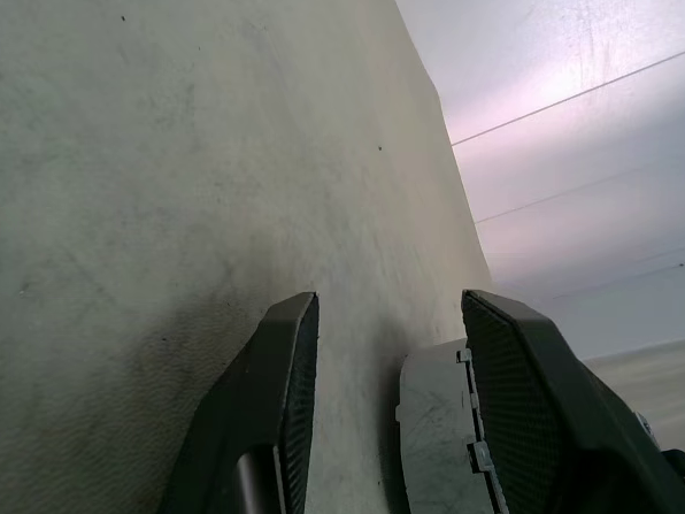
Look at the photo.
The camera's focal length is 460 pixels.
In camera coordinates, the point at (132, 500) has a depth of 6.5 centimetres.
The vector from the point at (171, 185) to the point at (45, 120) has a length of 2.6 centimetres.
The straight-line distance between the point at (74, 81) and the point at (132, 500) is 7.1 centimetres.
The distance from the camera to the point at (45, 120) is 7.2 centimetres.
